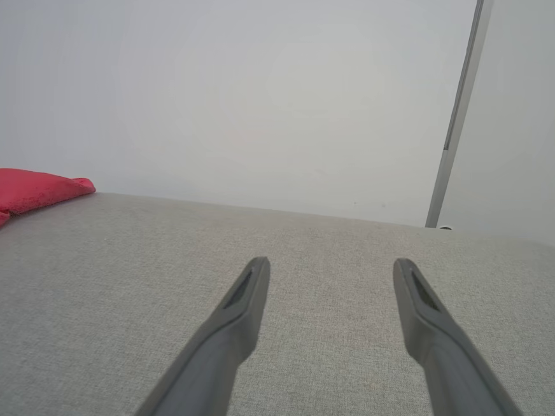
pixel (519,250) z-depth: 40.8 centimeters
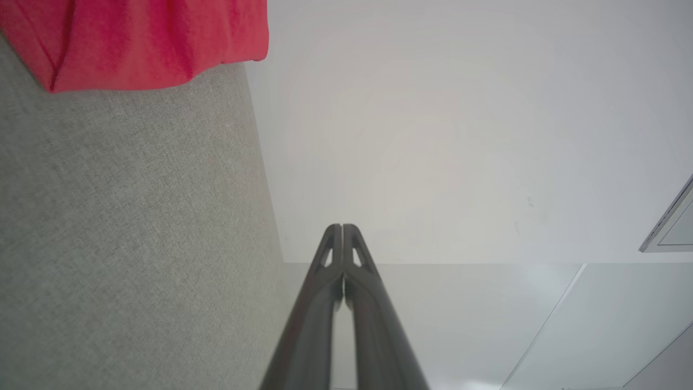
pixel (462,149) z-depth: 61.6 centimeters
